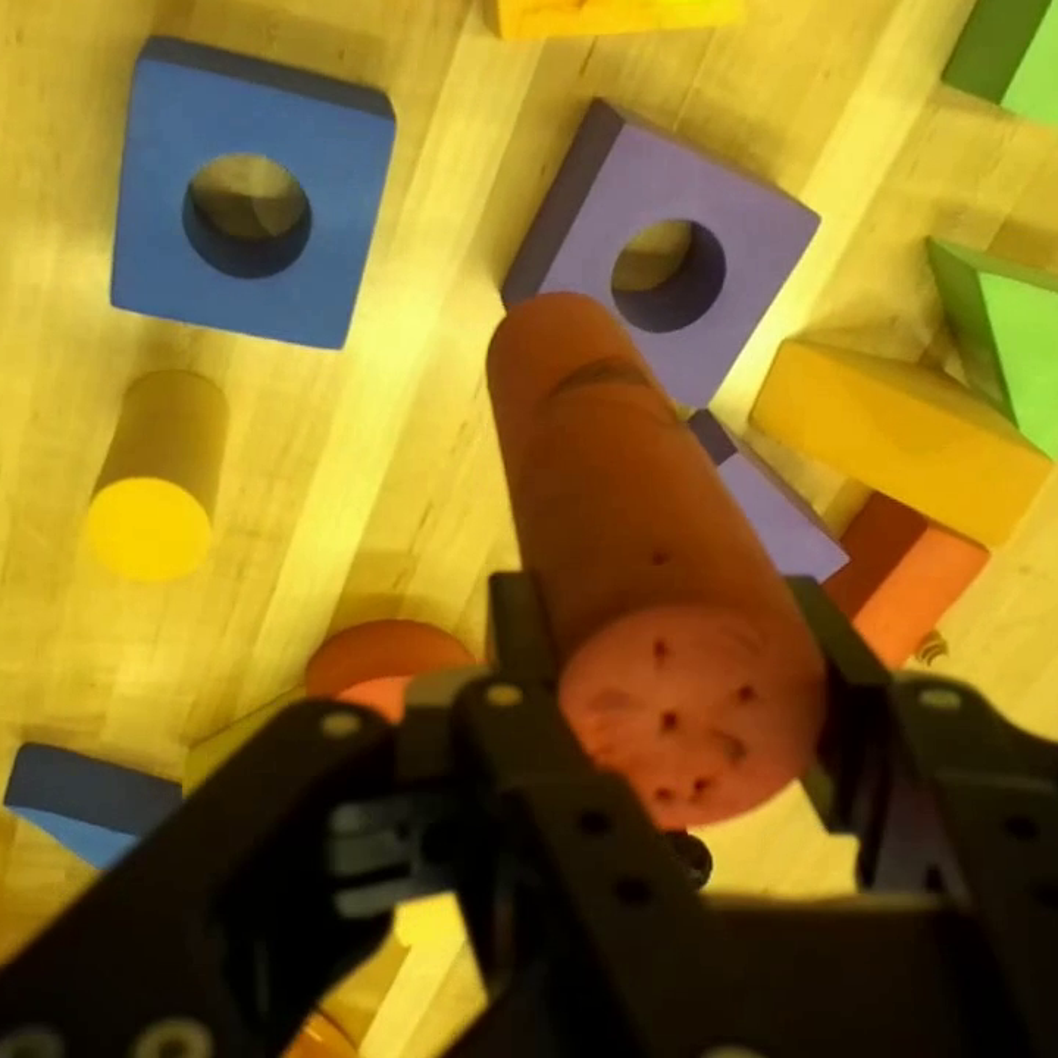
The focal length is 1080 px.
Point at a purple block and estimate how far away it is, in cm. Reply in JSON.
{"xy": [637, 181], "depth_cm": 32.8}
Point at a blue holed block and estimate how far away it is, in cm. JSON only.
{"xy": [219, 105], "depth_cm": 30.2}
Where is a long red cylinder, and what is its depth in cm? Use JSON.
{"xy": [689, 692], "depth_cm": 13.7}
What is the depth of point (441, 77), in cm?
34.0
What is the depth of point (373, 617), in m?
0.454
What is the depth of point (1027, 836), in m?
0.095
